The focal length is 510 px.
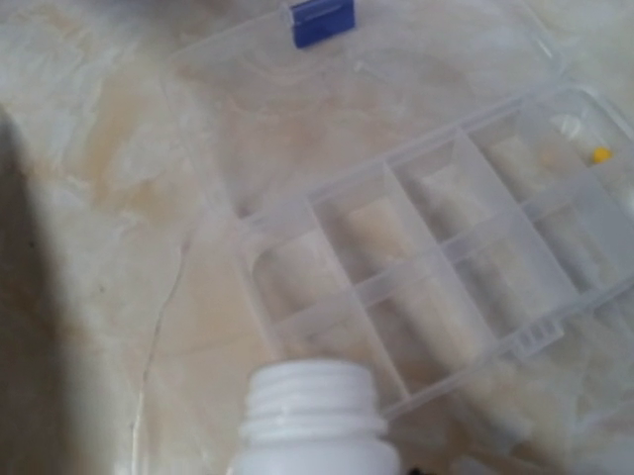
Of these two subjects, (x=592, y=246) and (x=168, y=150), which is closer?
(x=592, y=246)

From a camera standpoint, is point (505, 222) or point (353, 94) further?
point (353, 94)

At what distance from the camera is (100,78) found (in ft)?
0.669

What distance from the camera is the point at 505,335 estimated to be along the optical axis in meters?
0.136

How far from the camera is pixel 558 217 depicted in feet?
0.487

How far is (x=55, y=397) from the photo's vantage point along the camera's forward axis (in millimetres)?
147

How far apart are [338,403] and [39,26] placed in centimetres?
24.7

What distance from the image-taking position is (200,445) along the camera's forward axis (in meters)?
0.136

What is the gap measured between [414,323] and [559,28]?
134 mm

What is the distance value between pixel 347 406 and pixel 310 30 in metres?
0.147

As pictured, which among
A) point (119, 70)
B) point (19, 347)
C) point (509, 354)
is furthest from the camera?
point (119, 70)

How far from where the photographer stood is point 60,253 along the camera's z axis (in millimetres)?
169

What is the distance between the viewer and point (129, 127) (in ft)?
0.620

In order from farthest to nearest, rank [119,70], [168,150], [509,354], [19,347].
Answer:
[119,70], [168,150], [19,347], [509,354]

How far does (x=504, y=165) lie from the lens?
0.158m

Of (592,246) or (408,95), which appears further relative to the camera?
(408,95)

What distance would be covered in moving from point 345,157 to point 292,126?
0.024 metres

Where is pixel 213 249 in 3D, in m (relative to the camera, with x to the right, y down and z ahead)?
(-0.032, 0.004, 0.161)

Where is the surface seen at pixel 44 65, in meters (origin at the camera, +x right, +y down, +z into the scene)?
(-0.127, -0.081, 0.215)

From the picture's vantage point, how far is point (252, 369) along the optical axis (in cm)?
14.3

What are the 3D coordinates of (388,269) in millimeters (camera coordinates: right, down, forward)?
(23, 9, 150)

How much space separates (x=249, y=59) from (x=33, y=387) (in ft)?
0.474

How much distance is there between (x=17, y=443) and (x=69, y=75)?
155 millimetres
